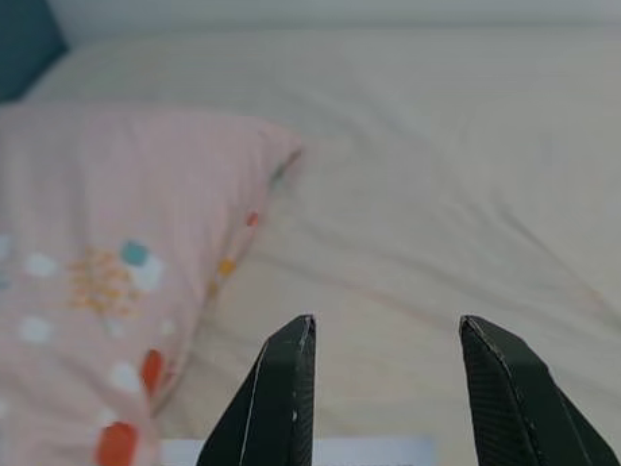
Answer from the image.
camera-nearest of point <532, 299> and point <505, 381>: point <505, 381>
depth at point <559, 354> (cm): 43.2
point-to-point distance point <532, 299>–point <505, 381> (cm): 42.8
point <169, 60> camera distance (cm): 87.1
